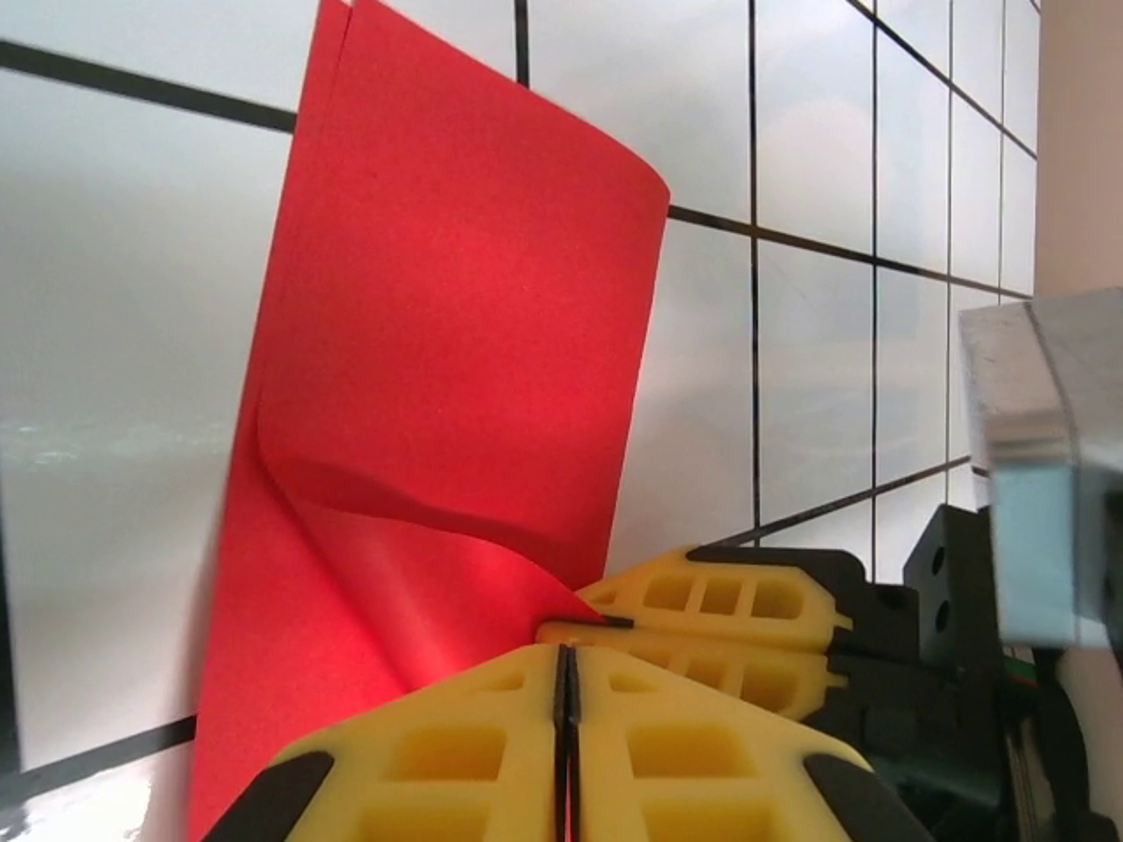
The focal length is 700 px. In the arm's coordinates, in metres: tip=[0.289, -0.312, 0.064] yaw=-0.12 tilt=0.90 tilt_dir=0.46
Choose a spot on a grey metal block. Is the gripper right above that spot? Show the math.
Grey metal block: at (1044, 476)
Where the gripper would land: (371, 606)
Error right in the picture ~ 0.031 m
Error up in the picture ~ 0.029 m
Picture right, in the arm's axes = (cos(yaw), sin(yaw)) = (cos(-0.12), sin(-0.12)) = (0.993, -0.120)
Picture up, in the arm's axes = (-sin(yaw), cos(yaw)) = (0.120, 0.993)
Move = error right * picture right + error up * picture up = 0.031 * (0.993, -0.120) + 0.029 * (0.120, 0.993) = (0.034, 0.025) m
Target = tip + move = (0.289, -0.312) + (0.034, 0.025) = (0.323, -0.287) m
Distance to move = sqrt(0.034**2 + 0.025**2) = 0.042 m
Lined up (within 0.02 m)? 0.042 >= 0.02, so no
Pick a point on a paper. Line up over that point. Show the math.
Paper: at (458, 316)
Where the gripper would land: (371, 606)
Error right in the picture ~ 0.022 m
Error up in the picture ~ 0.056 m
Picture right, in the arm's axes = (cos(yaw), sin(yaw)) = (cos(-0.12), sin(-0.12)) = (0.993, -0.120)
Picture up, in the arm's axes = (-sin(yaw), cos(yaw)) = (0.120, 0.993)
Move = error right * picture right + error up * picture up = 0.022 * (0.993, -0.120) + 0.056 * (0.120, 0.993) = (0.029, 0.053) m
Target = tip + move = (0.289, -0.312) + (0.029, 0.053) = (0.318, -0.259) m
Distance to move = sqrt(0.029**2 + 0.053**2) = 0.060 m
Lined up before the move (within 0.02 m)? 0.060 >= 0.02, so no
